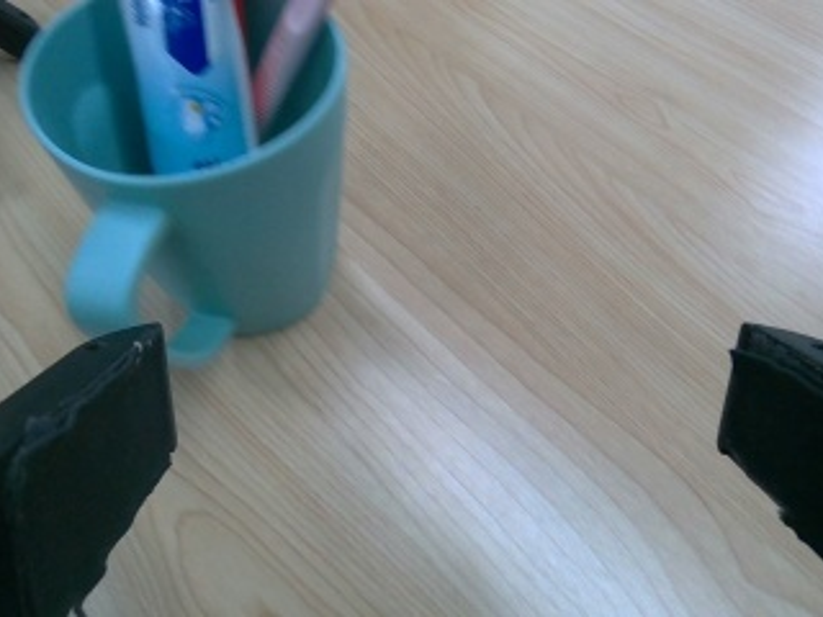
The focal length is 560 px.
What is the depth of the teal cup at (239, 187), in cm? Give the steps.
Physical size ≈ 7.5 cm
Opposite edges: (69, 177), (338, 194)
Apparent size = √((338 − 69)² + (194 − 177)²) = 270 px
Distance = focal length × physical size / apparent size = 560 × 7.5 / 270 = 15.6 cm
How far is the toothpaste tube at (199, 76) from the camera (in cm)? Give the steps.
Physical size ≈ 2.9 cm
Opposite edges: (139, 88), (245, 67)
Apparent size = √((245 − 139)² + (88 − 67)²) = 108 px
Distance = focal length × physical size / apparent size = 560 × 2.9 / 108 = 15.0 cm
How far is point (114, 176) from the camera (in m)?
0.132
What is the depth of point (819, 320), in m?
0.234
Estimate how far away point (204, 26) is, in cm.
14.5
